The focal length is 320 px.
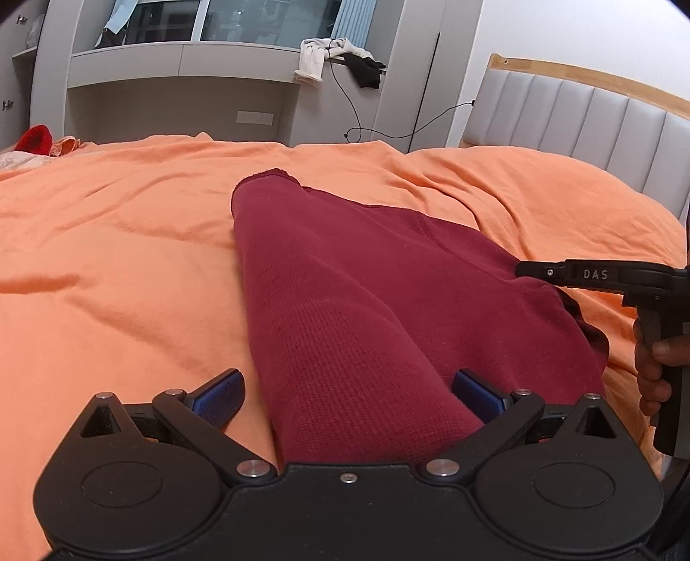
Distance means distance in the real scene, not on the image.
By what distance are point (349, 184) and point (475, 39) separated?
6.593 feet

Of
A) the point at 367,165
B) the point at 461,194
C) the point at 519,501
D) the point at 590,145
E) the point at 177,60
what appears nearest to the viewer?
the point at 519,501

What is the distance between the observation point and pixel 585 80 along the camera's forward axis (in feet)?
2.60

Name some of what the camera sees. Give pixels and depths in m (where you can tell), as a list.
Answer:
- maroon knit garment (367, 281)
- padded grey headboard (582, 112): 0.819 m
- orange bedspread (108, 259): 0.187 m

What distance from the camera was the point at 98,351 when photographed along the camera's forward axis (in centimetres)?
12.6

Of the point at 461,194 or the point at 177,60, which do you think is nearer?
the point at 461,194

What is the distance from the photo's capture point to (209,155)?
0.45 meters

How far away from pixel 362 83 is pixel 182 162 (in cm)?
149.6

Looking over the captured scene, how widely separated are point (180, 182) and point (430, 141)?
184.8cm

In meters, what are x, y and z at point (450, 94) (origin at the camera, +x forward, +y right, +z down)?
(1.680, 0.603, -1.300)

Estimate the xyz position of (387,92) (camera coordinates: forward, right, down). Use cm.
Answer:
(157.4, 18.5, -119.7)

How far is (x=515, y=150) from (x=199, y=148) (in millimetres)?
622

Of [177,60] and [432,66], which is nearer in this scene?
[177,60]

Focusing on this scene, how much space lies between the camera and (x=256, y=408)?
0.444 feet

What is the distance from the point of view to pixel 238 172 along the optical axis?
0.41 meters

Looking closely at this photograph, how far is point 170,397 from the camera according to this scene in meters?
0.09

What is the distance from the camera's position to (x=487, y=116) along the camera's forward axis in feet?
4.01

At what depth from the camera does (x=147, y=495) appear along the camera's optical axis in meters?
0.05
